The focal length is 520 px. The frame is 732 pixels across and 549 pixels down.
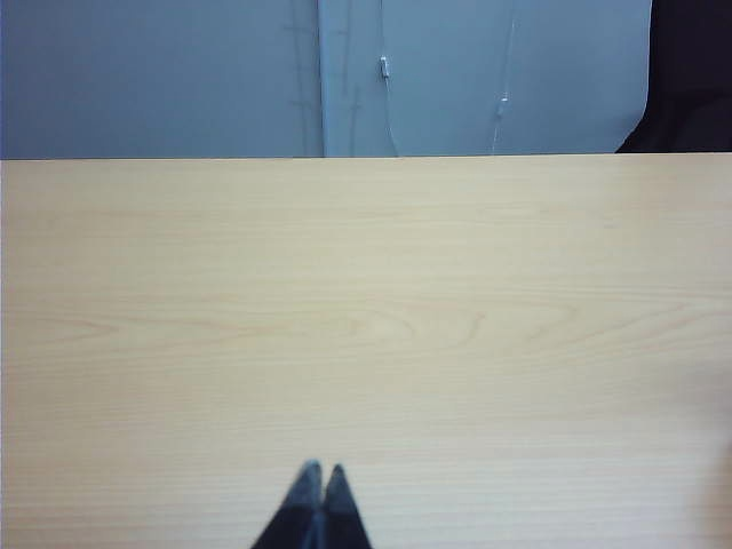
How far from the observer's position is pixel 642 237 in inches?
20.29

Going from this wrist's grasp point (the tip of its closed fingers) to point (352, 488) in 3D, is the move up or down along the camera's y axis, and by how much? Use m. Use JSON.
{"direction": "down", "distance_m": 0.072}

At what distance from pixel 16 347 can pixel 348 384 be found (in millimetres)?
239

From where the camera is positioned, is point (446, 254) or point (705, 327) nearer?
point (705, 327)

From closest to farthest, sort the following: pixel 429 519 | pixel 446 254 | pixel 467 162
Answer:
pixel 429 519, pixel 446 254, pixel 467 162

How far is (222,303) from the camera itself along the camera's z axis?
0.416 m

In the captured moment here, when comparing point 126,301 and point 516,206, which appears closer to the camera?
point 126,301

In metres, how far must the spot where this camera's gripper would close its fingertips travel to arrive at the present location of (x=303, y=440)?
0.211

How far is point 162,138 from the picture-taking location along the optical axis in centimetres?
126.8

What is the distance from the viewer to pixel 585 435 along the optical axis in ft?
0.984

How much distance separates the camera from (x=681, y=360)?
0.356m

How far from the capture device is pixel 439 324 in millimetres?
391

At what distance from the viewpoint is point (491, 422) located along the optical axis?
30.8 cm

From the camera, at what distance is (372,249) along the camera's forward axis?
49.3cm

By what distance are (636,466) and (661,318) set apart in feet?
0.515

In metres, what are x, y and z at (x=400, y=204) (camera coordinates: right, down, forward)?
(0.028, -0.081, 0.586)

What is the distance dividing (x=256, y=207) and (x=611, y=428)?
41.9cm

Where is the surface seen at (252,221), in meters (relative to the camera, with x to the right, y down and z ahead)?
(-0.130, -0.057, 0.546)

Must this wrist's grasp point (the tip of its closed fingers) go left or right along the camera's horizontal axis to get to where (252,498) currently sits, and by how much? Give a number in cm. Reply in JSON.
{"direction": "left", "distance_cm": 5.3}

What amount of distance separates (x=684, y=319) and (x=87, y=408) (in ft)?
1.379

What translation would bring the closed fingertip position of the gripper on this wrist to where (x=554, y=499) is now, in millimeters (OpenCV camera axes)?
(99, 75, 169)

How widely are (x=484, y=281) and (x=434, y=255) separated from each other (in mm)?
61

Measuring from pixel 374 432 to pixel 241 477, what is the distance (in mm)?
76

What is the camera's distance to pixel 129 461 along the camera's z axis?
284 millimetres

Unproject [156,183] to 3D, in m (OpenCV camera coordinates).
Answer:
(-0.268, -0.113, 0.638)

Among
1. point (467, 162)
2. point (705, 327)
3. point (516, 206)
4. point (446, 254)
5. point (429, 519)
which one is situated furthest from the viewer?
point (467, 162)

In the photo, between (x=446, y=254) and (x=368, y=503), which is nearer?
(x=368, y=503)
